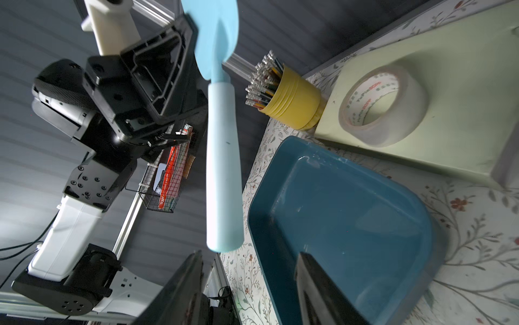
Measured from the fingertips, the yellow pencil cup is 0.369 m away.
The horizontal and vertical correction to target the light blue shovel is 0.025 m left and 0.112 m up.
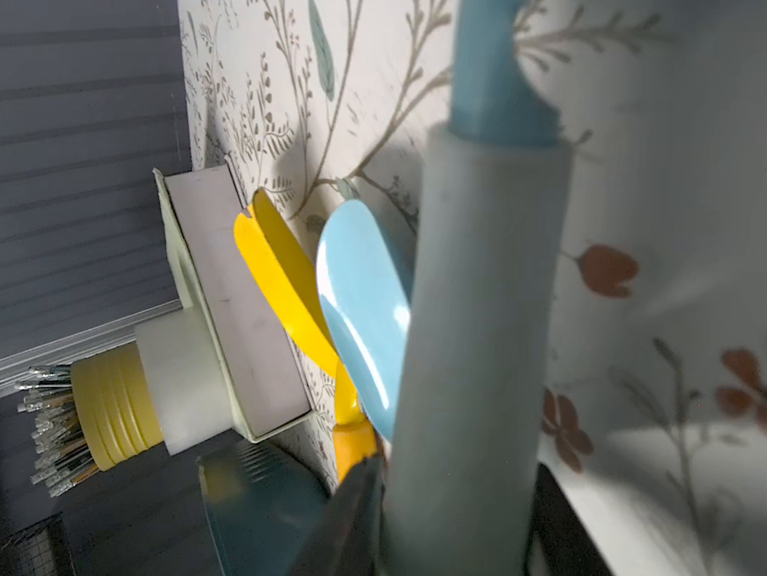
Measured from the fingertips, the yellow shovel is 0.108 m away.
